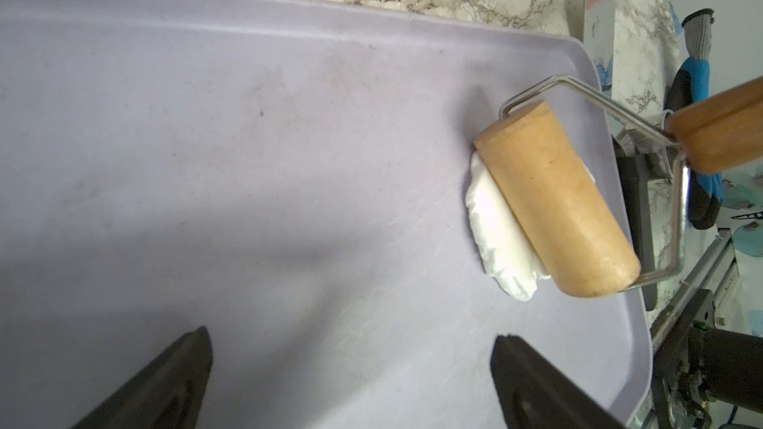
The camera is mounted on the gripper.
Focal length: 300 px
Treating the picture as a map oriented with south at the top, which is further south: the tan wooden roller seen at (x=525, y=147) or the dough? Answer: the tan wooden roller
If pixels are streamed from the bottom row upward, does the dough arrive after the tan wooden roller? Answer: no
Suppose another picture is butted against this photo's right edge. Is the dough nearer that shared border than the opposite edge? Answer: yes
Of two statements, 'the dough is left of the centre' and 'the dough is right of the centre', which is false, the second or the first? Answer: the first
